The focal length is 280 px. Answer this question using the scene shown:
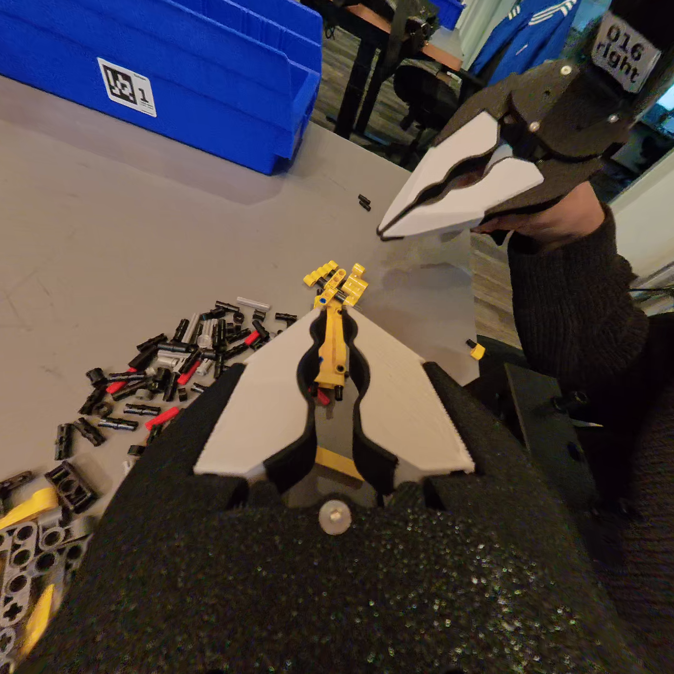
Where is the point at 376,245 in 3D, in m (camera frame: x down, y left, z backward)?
(-0.097, -0.042, -0.300)

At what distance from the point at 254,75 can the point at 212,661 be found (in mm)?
323

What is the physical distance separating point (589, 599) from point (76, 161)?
36.2cm

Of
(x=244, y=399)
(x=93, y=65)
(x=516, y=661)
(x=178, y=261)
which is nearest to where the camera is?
(x=516, y=661)

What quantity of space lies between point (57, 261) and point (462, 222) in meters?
0.26

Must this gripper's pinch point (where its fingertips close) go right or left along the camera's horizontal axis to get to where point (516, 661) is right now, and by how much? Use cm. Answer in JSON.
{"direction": "right", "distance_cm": 2.4}

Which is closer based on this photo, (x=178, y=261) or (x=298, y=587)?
(x=298, y=587)

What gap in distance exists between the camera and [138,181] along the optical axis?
0.24 m

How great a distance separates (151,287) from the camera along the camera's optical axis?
0.627 feet

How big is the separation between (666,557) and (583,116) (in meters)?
0.27

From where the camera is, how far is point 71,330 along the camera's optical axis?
16.0 centimetres

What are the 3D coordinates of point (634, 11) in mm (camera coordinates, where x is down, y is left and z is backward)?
(-159, -145, -138)

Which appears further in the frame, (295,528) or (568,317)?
(568,317)

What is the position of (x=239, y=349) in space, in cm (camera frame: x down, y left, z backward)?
(0.8, 6.2, -18.2)

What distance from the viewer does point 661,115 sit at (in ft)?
13.36

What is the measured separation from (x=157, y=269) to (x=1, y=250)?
0.08 m

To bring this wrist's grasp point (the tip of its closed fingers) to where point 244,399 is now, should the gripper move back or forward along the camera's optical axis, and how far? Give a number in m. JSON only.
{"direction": "back", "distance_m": 0.071}

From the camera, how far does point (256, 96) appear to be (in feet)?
0.79

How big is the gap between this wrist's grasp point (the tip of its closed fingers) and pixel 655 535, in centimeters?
24.2

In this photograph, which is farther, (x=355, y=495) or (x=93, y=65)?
(x=93, y=65)

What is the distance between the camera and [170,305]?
0.19 m

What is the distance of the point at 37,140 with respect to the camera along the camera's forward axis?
227mm

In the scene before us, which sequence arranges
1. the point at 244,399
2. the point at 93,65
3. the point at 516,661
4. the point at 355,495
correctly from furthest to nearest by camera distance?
the point at 93,65 > the point at 355,495 > the point at 244,399 > the point at 516,661

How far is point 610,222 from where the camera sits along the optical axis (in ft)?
0.77

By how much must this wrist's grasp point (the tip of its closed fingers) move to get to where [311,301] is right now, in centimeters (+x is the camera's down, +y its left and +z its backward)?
(-1.5, 2.1, -7.7)

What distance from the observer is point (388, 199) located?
364mm

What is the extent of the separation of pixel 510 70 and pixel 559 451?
84.02 inches
